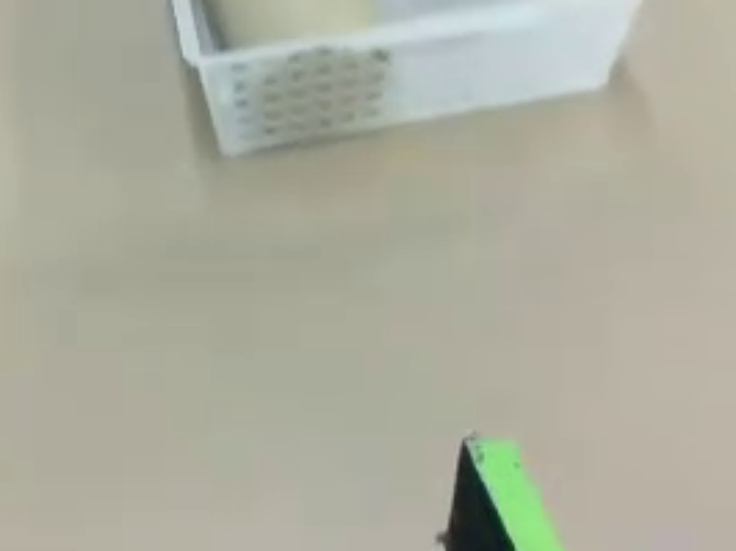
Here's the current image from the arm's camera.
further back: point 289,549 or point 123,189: point 123,189
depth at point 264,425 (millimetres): 383
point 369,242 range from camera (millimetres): 431
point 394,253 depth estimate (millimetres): 427
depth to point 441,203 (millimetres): 442
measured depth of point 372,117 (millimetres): 456
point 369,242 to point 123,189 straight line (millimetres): 114
